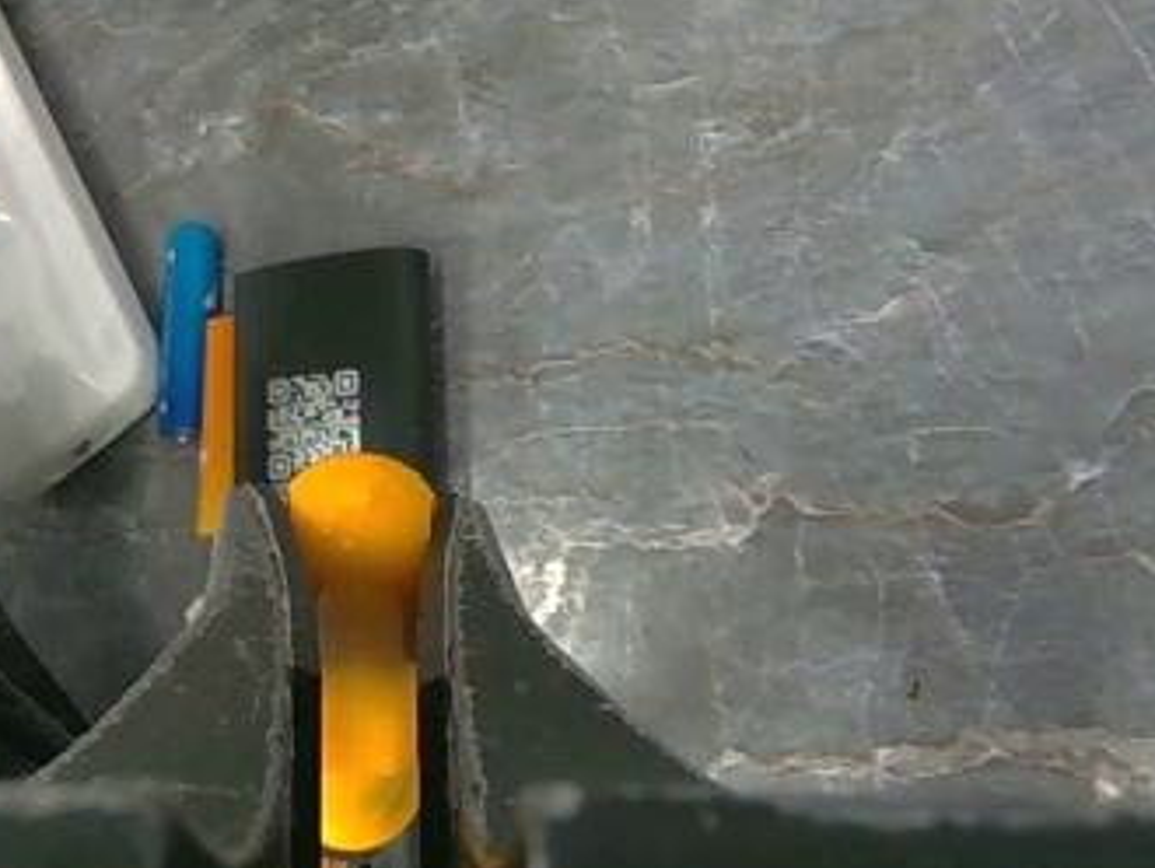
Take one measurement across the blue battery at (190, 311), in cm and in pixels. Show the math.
Real size ~ 4.3 cm
Endpoints: (180, 439), (198, 227)
Size in pixels = sqrt((198 - 180)**2 + (439 - 227)**2) = 213 px
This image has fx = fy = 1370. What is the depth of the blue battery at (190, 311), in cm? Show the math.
Distance = focal length * real size / size in pixels = 1370 * 4.3 / 213 = 27.7 cm
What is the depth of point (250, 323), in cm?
25.6
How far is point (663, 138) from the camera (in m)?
0.242
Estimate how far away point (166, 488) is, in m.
0.276
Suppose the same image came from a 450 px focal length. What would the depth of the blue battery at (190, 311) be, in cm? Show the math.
Distance = focal length * real size / size in pixels = 450 * 4.3 / 213 = 9.1 cm
